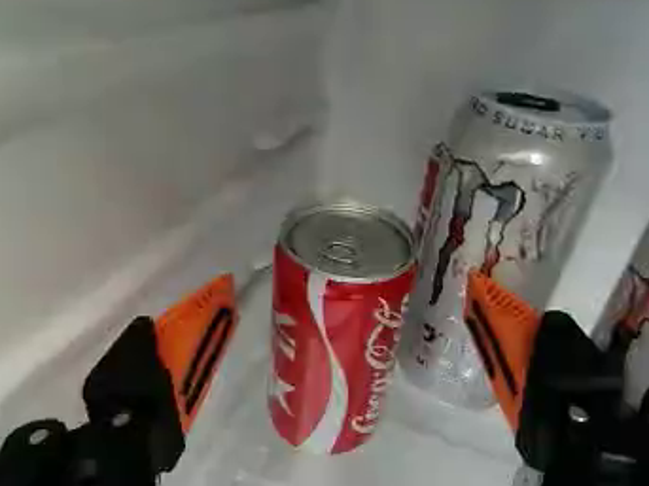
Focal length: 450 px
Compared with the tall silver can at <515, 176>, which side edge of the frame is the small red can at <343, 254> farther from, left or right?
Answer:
right
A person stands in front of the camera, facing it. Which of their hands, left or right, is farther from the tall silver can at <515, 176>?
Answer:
right
